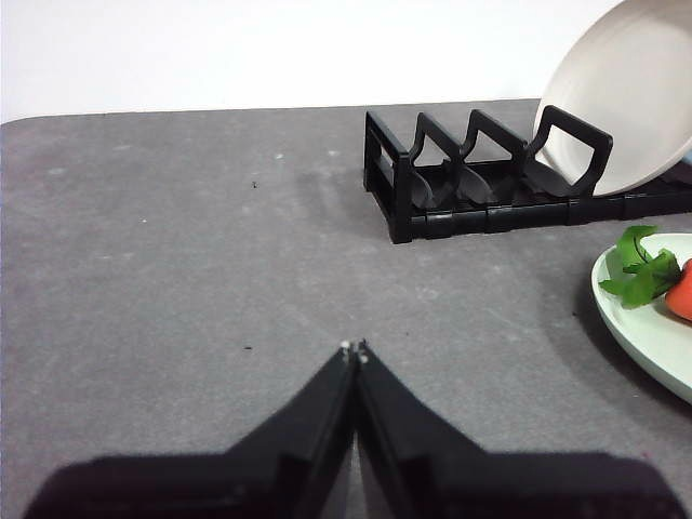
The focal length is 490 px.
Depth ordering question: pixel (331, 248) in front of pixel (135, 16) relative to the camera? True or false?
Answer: True.
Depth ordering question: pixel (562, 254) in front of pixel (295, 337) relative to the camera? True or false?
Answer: False.
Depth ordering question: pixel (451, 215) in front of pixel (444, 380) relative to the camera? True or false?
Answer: False.
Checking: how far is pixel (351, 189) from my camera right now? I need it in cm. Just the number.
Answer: 50.3
